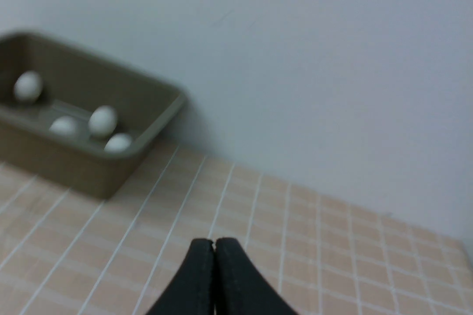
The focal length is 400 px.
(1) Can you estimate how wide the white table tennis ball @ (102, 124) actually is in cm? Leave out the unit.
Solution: 4.3
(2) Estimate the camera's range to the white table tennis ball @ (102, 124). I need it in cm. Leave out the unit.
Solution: 60.8
